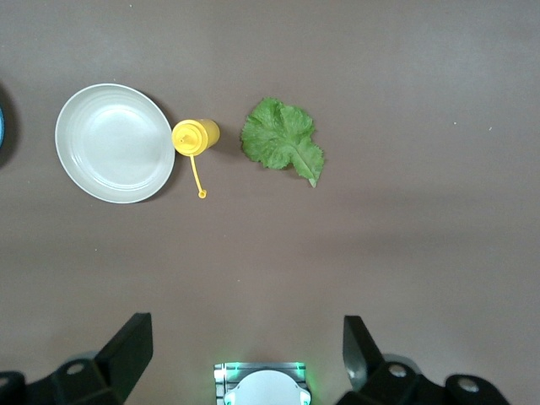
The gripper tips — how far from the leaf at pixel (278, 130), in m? Around 0.429 meters.
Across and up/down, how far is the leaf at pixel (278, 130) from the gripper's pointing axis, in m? Right by 0.026 meters, up by 0.138 meters.
